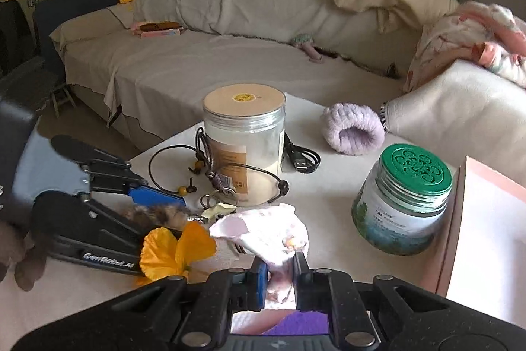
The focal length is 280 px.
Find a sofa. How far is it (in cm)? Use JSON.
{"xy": [185, 63], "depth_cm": 81.3}
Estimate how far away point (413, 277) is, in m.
0.216
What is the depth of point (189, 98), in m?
0.651
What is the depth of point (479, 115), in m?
0.273
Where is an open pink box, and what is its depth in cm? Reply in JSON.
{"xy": [505, 235], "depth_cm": 25.1}
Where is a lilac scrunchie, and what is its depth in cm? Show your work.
Pixel: (353, 129)
Edge pixels: (352, 156), (355, 104)
Size in pixels = √((355 − 352)² + (156 − 104)²) = 52 px
Real size ≈ 6.6 cm
Depth = focal length × real size / size in pixels = 280 × 6.6 / 52 = 35.5 cm
